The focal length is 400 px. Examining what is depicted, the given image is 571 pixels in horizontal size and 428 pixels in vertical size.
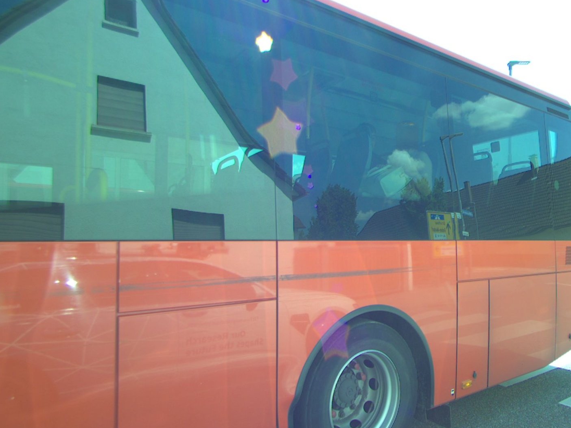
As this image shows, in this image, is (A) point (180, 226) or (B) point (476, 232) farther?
(B) point (476, 232)

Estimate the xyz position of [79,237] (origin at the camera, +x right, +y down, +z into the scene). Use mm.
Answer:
(-808, 92, 1665)

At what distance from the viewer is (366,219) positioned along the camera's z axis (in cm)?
241

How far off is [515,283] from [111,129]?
3.24 m

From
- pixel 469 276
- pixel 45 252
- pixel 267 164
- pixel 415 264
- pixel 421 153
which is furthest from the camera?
pixel 421 153

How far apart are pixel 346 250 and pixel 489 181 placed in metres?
1.71

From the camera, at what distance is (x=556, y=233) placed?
12.3 ft

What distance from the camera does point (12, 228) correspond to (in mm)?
1604

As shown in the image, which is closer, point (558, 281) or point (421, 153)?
point (421, 153)

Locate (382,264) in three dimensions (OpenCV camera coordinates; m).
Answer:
(0.62, 0.31, 2.50)

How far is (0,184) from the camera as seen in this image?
1.58 m

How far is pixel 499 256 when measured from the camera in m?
3.18

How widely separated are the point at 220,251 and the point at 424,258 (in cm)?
150

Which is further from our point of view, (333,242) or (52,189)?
(333,242)

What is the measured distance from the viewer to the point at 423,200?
2.70 metres

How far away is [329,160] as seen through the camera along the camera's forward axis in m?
2.87

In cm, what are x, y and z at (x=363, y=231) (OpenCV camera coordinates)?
(48, 10, 242)

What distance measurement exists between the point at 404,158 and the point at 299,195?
1.46 metres

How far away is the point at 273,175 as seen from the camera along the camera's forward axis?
2.30m

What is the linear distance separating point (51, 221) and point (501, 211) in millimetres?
3054

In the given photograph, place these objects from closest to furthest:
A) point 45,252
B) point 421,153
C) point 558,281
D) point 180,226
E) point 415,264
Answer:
point 45,252 < point 180,226 < point 415,264 < point 421,153 < point 558,281

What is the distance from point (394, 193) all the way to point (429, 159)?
381 millimetres

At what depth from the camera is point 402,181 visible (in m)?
2.85
